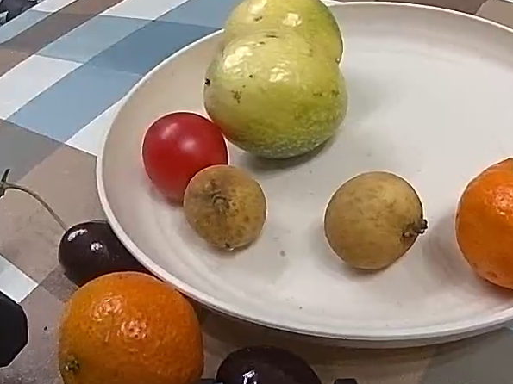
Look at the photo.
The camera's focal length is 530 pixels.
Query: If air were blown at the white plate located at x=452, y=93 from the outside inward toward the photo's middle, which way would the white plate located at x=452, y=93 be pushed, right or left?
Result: Left
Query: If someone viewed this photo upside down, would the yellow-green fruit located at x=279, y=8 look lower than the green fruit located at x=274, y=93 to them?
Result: Yes
